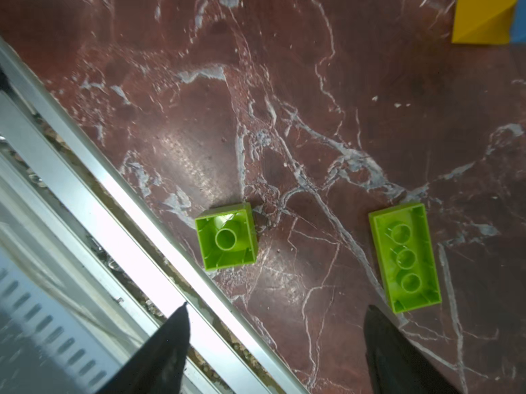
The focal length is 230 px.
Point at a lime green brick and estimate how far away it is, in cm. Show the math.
Location: (400, 225)
Endpoints: (395, 206), (415, 308)
Apparent size = √((415 - 395)² + (308 - 206)²) = 104 px
True size ≈ 6.6 cm
Distance = focal length × true size / apparent size = 230 × 6.6 / 104 = 14.6 cm
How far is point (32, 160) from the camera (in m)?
0.15
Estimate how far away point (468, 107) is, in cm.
14.7
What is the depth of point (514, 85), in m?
0.14
